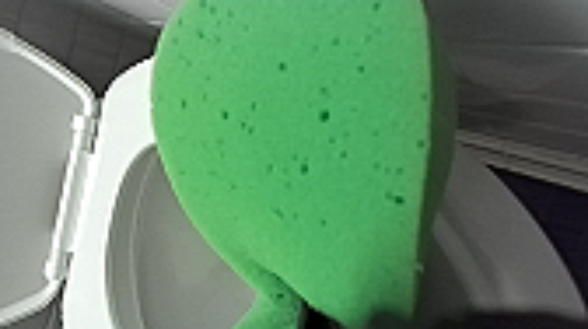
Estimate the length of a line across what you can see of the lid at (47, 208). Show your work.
Real span ~ 29.5 cm
Edges: (47, 57), (47, 302)
Span in the image = 302 - 57 = 245 px
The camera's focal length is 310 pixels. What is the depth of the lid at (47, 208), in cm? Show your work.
Depth = focal length * real span / span in the image = 310 * 29.5 / 245 = 37.3 cm
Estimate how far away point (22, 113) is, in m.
0.34
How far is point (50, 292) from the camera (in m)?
0.38
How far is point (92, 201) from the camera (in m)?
0.36
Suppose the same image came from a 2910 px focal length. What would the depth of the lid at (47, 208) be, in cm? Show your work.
Depth = focal length * real span / span in the image = 2910 * 29.5 / 245 = 350.4 cm
